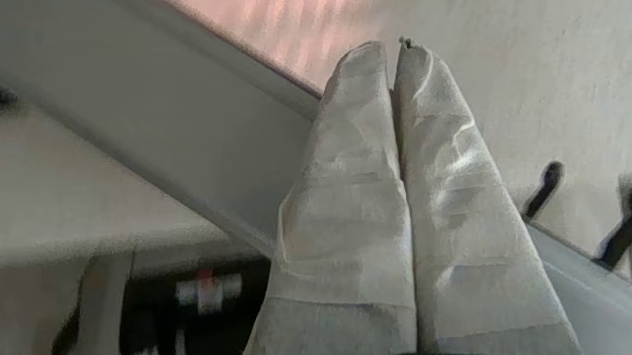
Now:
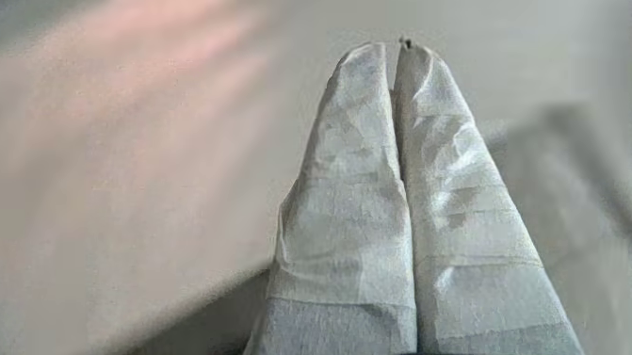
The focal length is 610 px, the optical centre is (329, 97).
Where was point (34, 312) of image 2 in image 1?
[84, 182]
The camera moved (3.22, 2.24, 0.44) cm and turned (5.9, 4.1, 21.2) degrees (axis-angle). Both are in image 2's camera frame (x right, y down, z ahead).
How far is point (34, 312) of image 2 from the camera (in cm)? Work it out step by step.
In image 1: (84, 182)
Lens distortion: small
With the camera's turn undone = (84, 182) rotated by (-5.9, -4.1, -21.2) degrees = (88, 346)
Shift in x = 88 − 34 = 54 px
Pixels from centre = 88 − 329 = -241 px
Depth = (focal length × move right − pixels from centre × move ahead) ÷ shift = (610 × 3.22 − (-241) × 0.44) ÷ 54 = (1964.2 − (-106.04)) ÷ 54 = 2070.24 ÷ 54 = 38.3 cm
